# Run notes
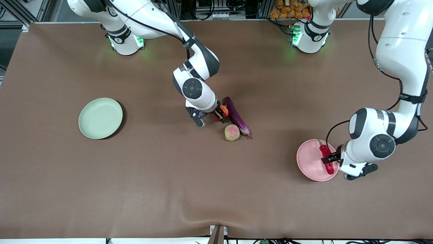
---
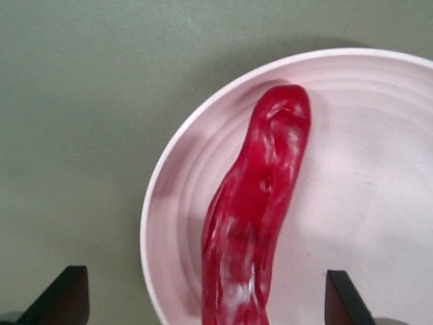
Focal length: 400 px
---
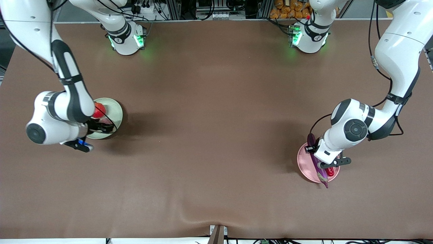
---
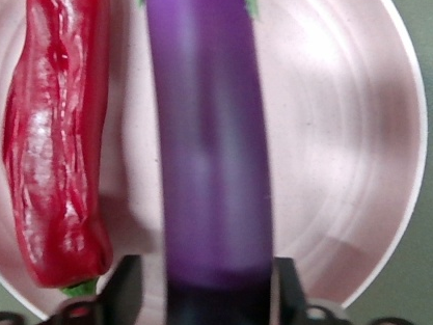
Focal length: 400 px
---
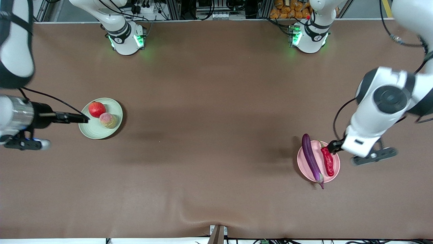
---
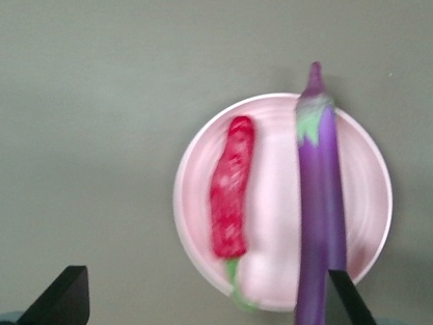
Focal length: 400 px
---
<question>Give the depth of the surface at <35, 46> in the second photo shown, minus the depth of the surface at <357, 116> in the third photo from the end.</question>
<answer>1.8 inches</answer>
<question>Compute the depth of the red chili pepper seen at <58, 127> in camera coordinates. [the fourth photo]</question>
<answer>~6.2 inches</answer>
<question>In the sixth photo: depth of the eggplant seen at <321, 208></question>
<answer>~12.8 inches</answer>
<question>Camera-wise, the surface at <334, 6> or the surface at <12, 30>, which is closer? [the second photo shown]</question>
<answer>the surface at <334, 6></answer>
